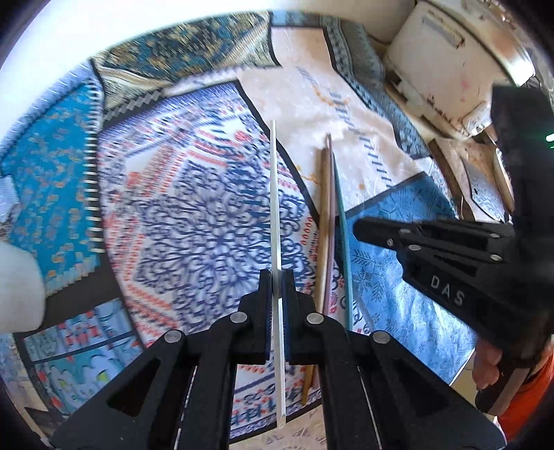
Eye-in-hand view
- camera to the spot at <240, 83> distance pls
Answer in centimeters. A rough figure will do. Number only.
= 21
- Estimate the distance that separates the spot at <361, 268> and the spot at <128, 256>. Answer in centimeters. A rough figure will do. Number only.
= 19
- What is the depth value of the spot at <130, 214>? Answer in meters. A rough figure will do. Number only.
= 0.14
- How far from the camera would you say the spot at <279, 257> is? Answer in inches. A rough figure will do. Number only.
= 5
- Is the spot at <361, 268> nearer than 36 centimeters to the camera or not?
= yes
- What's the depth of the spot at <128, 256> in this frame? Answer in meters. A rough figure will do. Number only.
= 0.13
